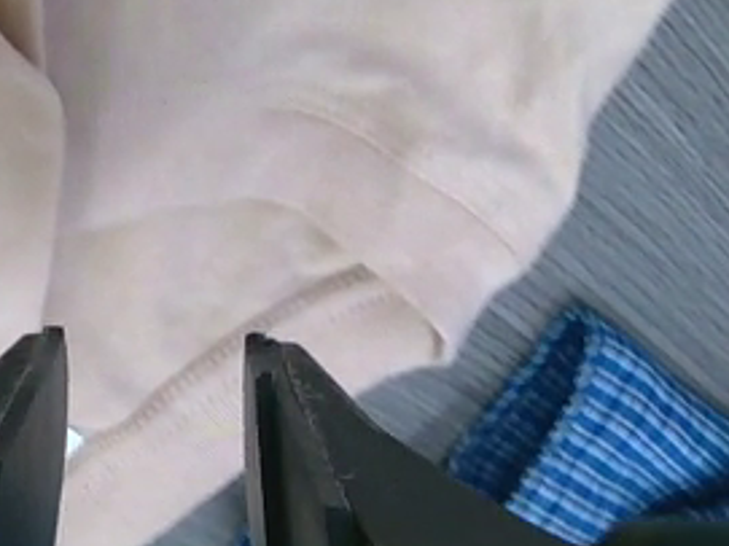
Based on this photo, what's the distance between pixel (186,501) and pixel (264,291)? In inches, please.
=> About 2.2 in.
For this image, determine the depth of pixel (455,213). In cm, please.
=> About 22.8 cm.
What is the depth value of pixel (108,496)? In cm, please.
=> About 23.1 cm.
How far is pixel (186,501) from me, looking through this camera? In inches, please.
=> About 9.5 in.
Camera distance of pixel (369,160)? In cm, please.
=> About 21.5 cm.
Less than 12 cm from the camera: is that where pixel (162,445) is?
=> No.
